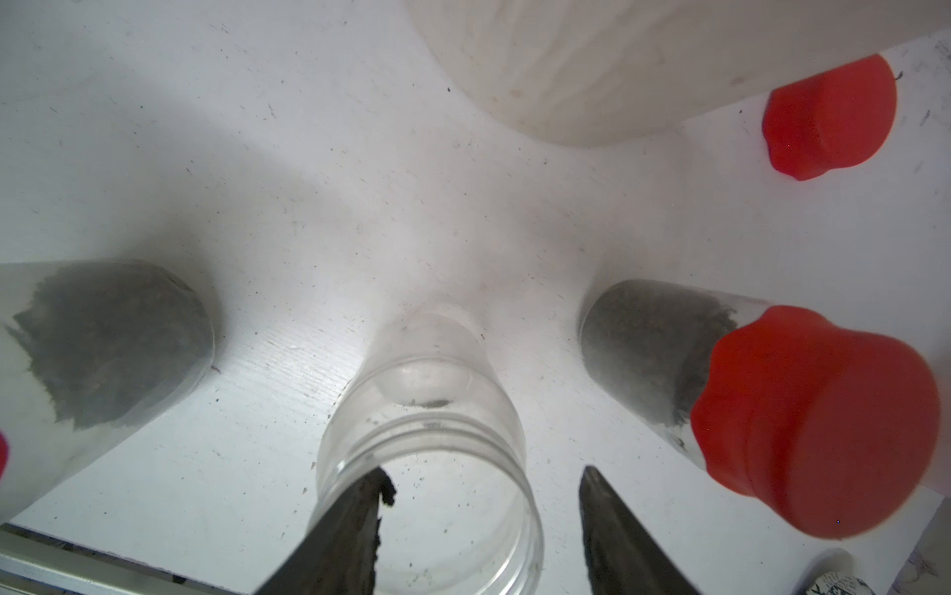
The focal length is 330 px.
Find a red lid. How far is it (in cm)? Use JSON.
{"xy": [817, 412], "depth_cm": 9.5}
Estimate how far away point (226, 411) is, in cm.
18.7
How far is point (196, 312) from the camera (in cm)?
15.9
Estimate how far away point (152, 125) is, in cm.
16.1
